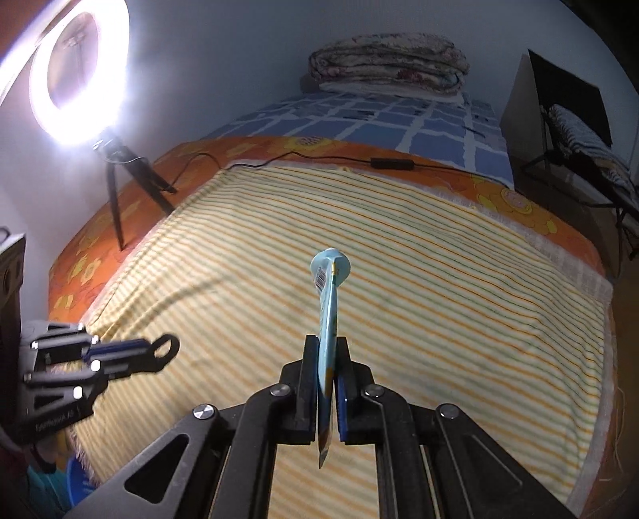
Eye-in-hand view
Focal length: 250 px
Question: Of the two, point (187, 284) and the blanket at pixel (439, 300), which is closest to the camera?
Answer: the blanket at pixel (439, 300)

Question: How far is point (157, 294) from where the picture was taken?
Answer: 229 millimeters

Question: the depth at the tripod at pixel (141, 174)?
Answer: 274 millimeters

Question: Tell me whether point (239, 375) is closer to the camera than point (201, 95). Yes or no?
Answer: yes

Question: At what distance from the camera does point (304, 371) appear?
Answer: 87 millimeters

